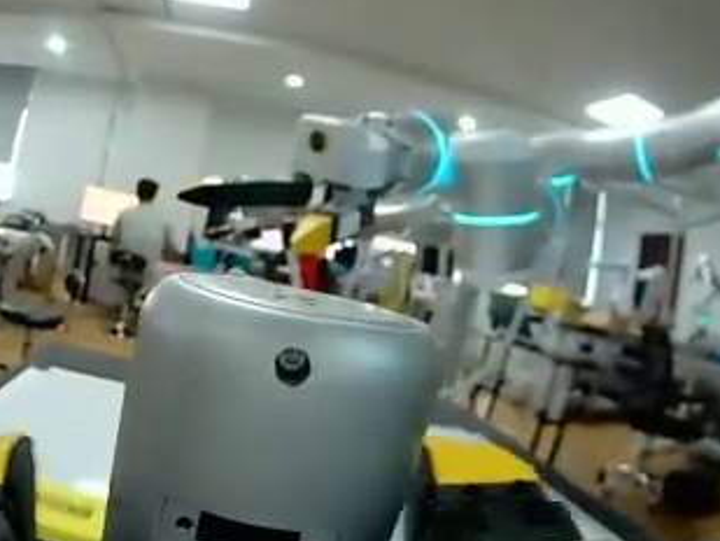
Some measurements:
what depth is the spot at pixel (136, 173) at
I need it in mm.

4484

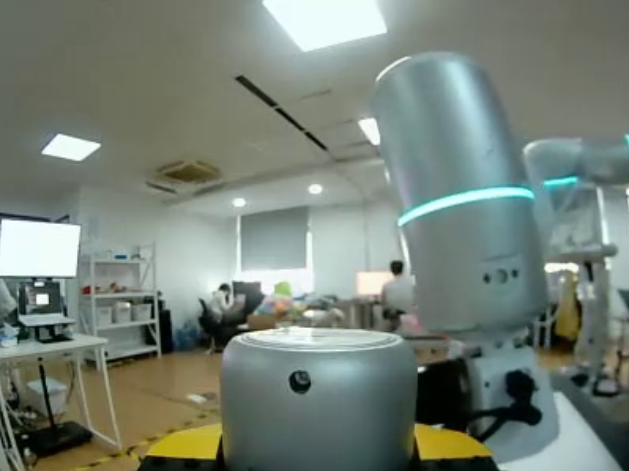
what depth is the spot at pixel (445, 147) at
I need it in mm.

186

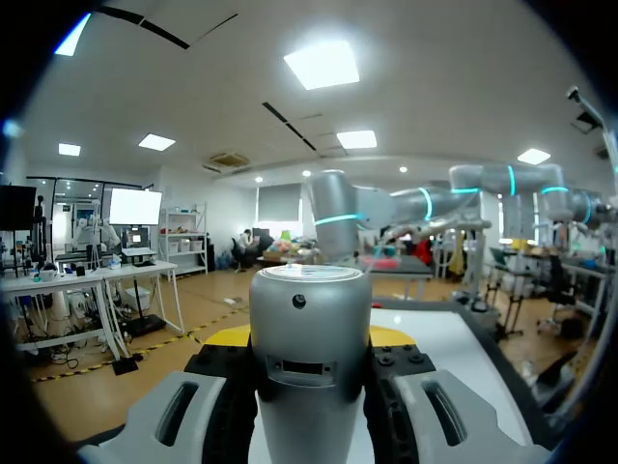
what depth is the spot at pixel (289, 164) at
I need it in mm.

4280

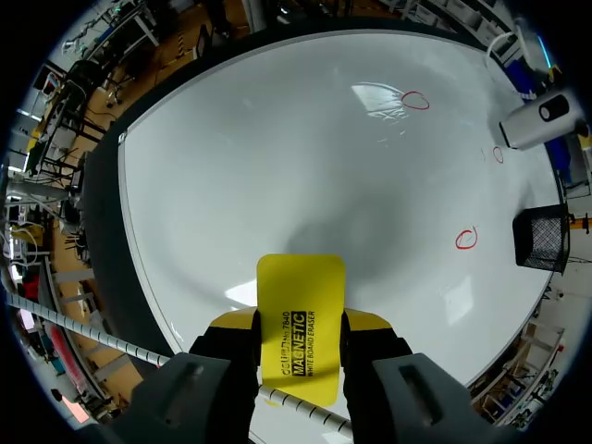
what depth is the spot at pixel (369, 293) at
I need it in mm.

156

